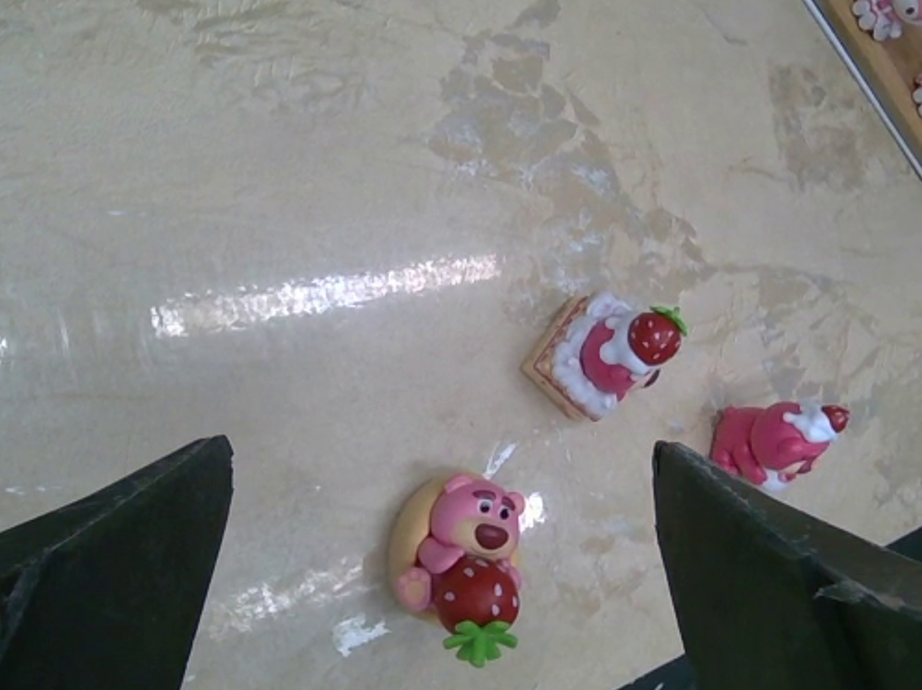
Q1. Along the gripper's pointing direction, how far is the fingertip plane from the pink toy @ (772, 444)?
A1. About 11 cm.

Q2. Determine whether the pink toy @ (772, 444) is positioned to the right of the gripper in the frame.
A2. Yes.

